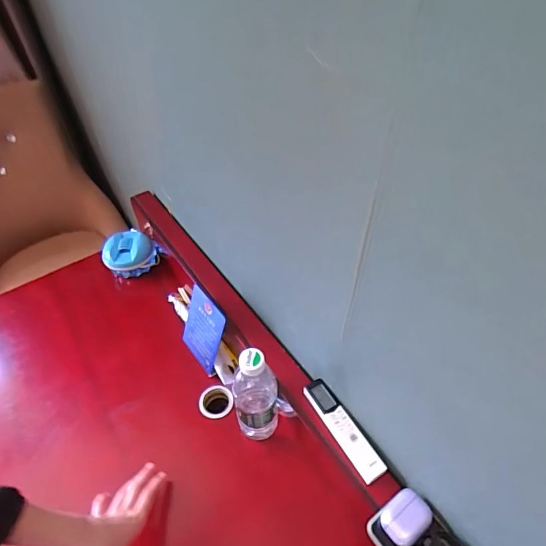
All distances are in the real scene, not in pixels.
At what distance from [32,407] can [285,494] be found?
0.47 meters

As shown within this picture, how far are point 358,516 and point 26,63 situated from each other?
1.50 meters

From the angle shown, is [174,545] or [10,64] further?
[10,64]

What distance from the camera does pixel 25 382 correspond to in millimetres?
743

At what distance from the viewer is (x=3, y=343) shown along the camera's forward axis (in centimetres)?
78.3

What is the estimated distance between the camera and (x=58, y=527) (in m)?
0.44

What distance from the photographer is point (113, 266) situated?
0.87m

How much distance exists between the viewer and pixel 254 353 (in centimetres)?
51.4

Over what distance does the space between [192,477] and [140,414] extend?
14.1cm

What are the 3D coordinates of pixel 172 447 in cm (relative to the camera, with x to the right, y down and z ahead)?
(-17.1, 29.7, 67.9)

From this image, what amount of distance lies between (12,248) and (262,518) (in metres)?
1.25

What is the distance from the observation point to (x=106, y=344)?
79.0 cm

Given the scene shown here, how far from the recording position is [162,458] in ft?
2.21

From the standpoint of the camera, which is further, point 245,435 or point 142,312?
point 142,312

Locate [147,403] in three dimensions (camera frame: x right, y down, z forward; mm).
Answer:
(-225, 235, 715)

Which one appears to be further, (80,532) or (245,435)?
(245,435)

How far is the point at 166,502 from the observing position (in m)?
0.64

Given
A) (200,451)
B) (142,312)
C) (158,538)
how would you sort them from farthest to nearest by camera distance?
(142,312) → (200,451) → (158,538)

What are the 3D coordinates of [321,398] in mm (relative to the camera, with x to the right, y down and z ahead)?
(71, 183, 579)

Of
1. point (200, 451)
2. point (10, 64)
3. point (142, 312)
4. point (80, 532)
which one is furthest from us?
point (10, 64)

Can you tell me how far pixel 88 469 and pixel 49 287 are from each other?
427 millimetres

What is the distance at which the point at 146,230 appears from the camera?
982 mm

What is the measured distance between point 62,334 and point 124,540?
0.45m
